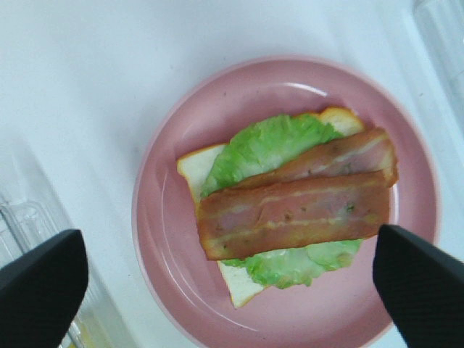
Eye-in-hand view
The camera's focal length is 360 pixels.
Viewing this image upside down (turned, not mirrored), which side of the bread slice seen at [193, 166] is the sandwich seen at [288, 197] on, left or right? left
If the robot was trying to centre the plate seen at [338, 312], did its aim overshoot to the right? no
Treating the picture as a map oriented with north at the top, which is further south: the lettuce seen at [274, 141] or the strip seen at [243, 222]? the strip
